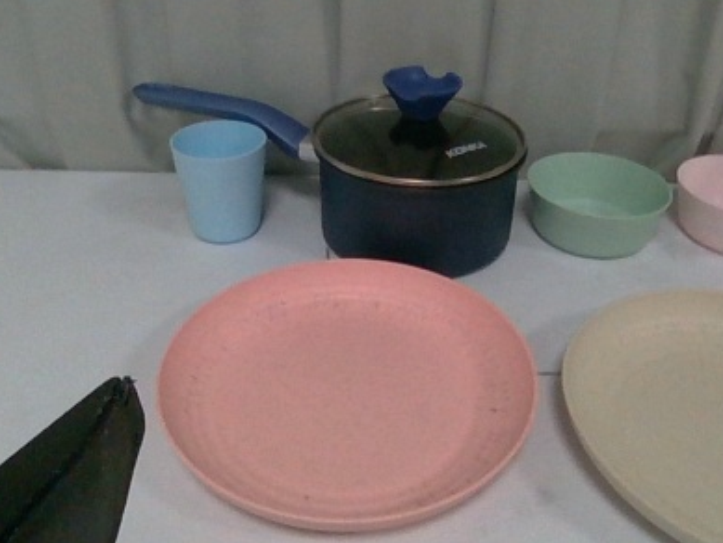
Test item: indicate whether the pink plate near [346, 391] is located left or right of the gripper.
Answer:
left
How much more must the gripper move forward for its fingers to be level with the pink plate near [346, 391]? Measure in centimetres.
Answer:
~27.8 cm
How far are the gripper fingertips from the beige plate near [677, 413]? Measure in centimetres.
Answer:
~39.8 cm
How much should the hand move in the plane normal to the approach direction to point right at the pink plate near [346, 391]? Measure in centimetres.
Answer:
left 1.7 cm, down 25.5 cm
